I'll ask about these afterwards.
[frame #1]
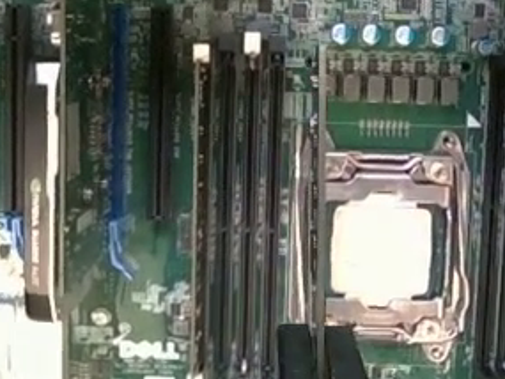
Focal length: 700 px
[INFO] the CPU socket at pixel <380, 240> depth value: 11.8 inches.
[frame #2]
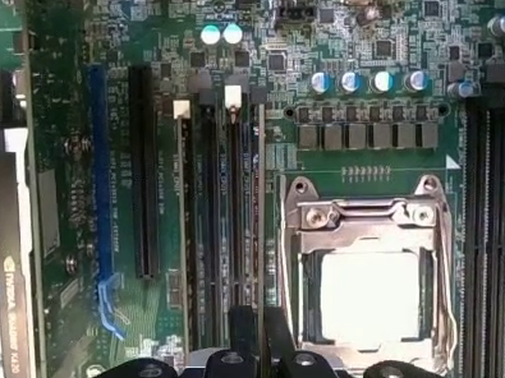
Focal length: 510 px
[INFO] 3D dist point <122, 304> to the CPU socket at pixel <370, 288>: 4.3 inches.
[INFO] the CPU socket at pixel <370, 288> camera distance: 8.7 inches.
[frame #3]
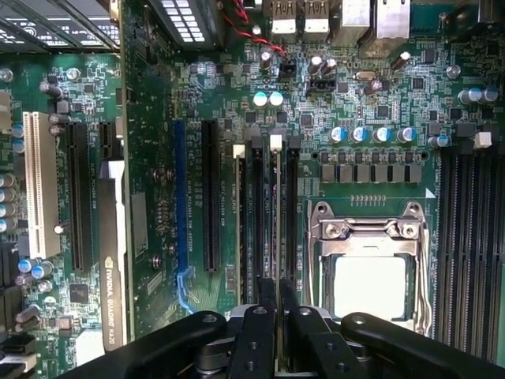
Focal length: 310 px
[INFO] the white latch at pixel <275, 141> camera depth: 6.7 inches.
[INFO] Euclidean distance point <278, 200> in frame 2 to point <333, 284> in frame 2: 1.7 inches.
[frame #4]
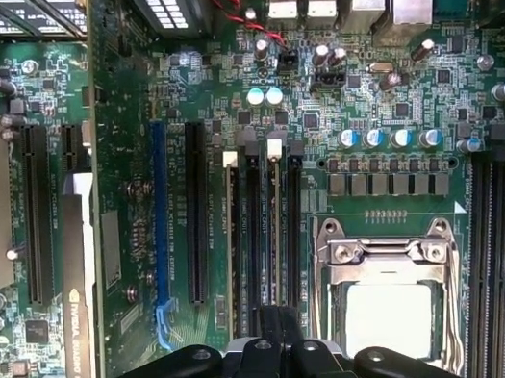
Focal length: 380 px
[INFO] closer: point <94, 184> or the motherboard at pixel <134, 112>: Point <94, 184>.
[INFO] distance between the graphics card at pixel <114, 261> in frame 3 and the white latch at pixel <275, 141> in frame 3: 3.9 inches.
